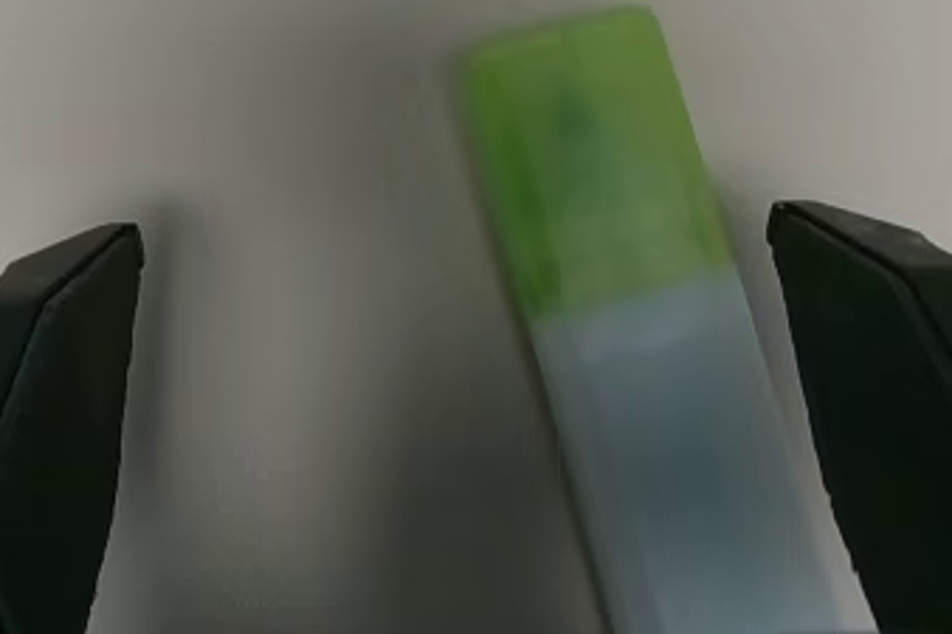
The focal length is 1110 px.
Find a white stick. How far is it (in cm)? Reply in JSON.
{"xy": [640, 322], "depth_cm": 13.8}
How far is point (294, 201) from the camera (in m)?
0.149
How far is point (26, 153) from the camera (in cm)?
14.9
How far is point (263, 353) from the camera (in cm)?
14.6
